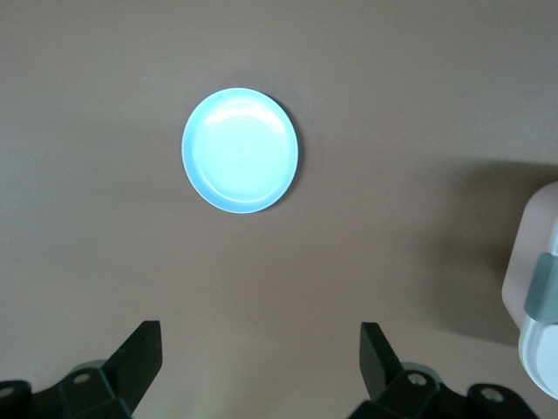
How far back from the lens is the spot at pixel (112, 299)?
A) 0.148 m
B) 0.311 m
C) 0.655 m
C
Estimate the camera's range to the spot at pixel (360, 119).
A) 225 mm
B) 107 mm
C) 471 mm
C
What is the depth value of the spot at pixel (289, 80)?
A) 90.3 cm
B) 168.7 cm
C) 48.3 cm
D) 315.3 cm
C
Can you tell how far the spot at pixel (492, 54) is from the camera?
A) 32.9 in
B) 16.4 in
B
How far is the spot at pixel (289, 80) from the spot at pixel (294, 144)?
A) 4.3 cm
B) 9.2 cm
B
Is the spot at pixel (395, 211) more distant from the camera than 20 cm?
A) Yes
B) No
A
